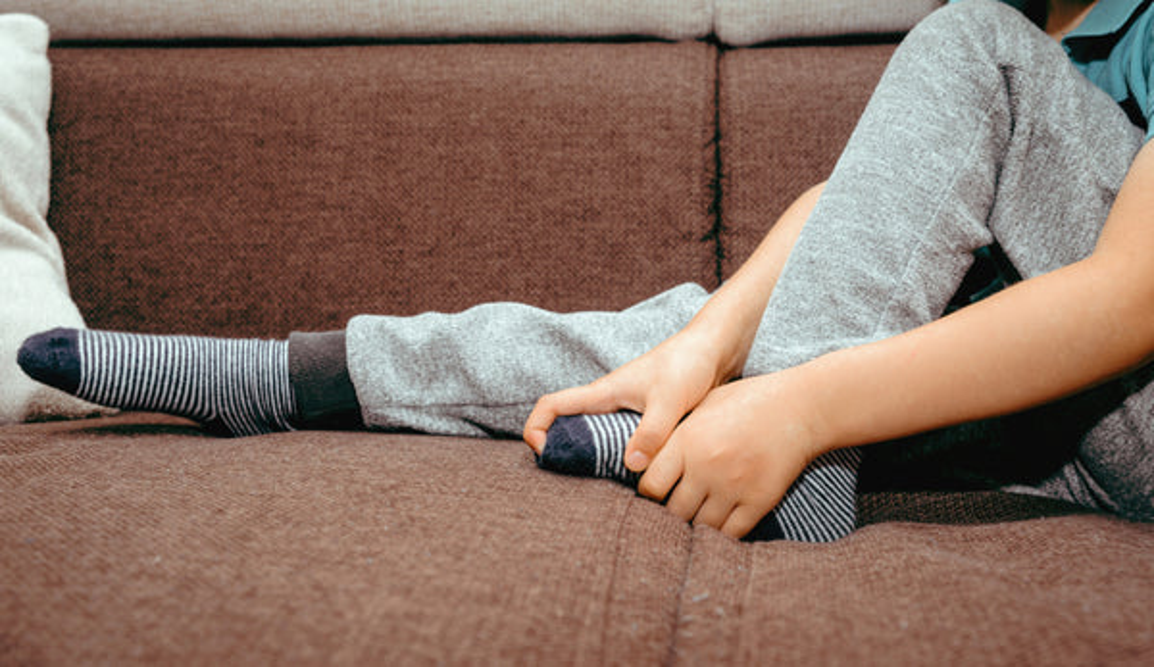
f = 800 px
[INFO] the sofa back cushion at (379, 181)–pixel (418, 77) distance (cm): 8.8
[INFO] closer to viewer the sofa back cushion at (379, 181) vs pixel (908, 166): pixel (908, 166)
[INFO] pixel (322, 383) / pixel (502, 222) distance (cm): 19.4
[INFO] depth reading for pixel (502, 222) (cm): 57.0
